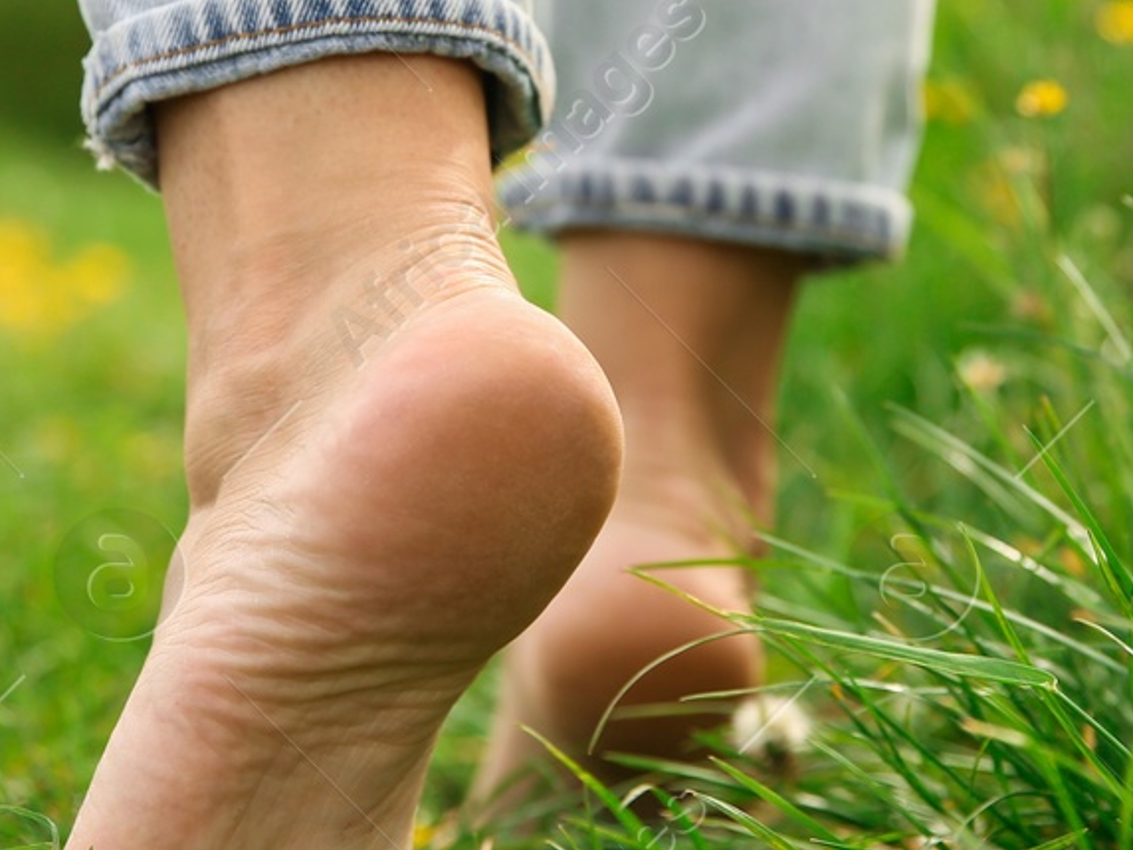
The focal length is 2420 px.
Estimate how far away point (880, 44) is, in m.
1.011
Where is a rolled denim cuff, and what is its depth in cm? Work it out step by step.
Pixel: (309, 36)
Endpoints: (90, 68), (537, 30)
Span in the image = √((537 - 90)² + (68 - 30)²) = 449 px
Physical span ≈ 13.5 cm
Depth = focal length × physical span / span in the image = 2420 × 13.5 / 449 = 72.8 cm
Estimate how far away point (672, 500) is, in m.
1.008
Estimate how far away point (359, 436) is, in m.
0.712
